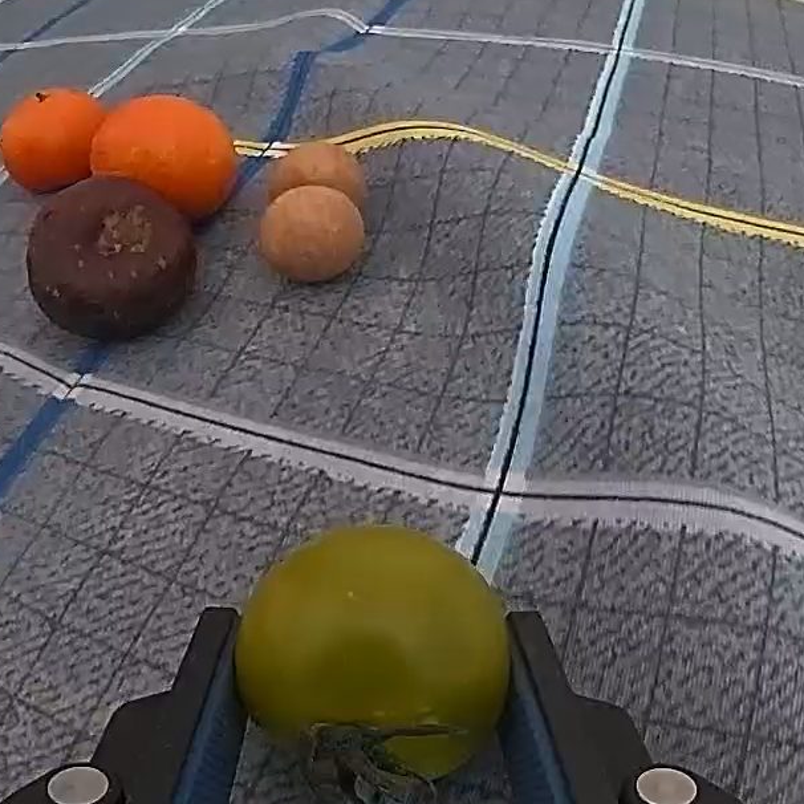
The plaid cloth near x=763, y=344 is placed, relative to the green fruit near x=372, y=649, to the right in this shot.
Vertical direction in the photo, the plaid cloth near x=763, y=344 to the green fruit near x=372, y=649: down.
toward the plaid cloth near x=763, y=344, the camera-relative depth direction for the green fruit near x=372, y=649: farther
